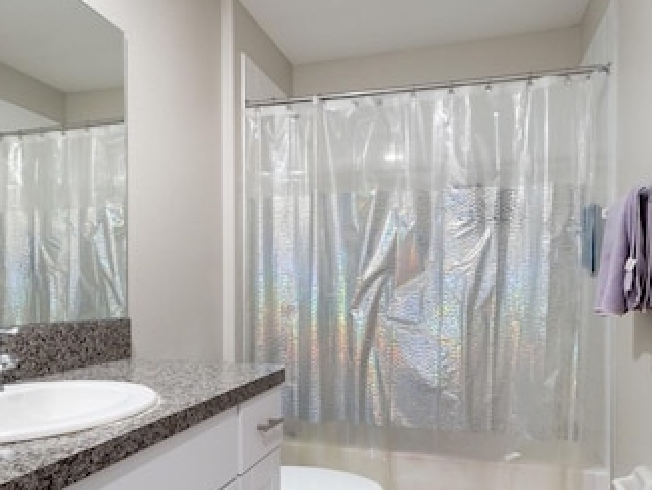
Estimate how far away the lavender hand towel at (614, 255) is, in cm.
148.8
